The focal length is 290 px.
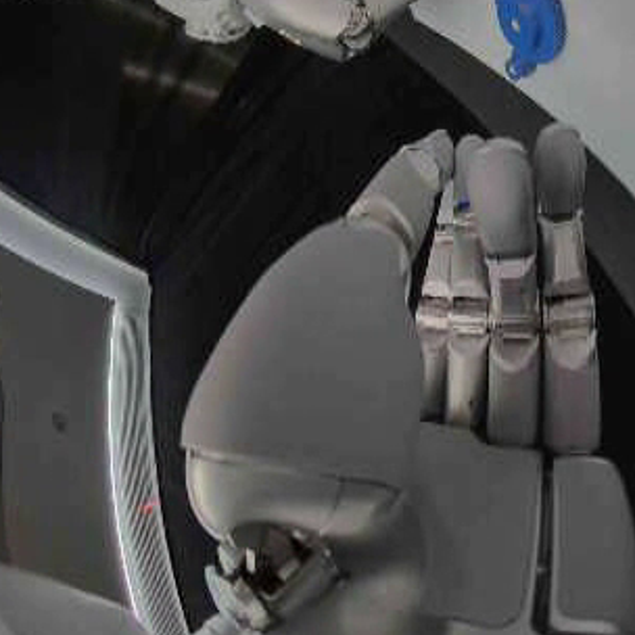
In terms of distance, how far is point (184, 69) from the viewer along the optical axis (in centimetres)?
101.5

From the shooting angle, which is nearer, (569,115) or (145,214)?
(569,115)

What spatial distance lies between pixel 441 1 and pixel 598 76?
202 mm

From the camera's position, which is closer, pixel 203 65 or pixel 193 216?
pixel 203 65

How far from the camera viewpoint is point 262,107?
132.5 centimetres

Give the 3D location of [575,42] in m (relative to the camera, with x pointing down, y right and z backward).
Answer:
(-0.125, 0.143, -0.080)

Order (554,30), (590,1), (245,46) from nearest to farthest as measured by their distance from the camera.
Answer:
(590,1)
(554,30)
(245,46)

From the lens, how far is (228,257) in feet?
4.339

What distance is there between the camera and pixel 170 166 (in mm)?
1374

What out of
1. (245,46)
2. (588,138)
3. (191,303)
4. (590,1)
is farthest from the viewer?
(191,303)

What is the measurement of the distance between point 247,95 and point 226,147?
279mm

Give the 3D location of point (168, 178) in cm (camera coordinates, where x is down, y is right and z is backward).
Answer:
(-57.1, -86.7, -142.5)

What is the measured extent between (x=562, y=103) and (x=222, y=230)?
1454 mm

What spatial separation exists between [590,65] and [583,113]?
0.107 ft

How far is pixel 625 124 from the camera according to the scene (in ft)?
0.248

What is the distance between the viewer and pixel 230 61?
1.063m

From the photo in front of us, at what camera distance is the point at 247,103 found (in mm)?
1275

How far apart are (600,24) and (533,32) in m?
0.042

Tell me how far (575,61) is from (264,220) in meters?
1.223

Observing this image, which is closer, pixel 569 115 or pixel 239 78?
pixel 569 115

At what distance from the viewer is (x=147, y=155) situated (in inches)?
49.92

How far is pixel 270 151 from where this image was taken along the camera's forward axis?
128.7cm

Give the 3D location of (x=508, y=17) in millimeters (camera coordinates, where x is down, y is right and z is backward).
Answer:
(-151, 113, -105)
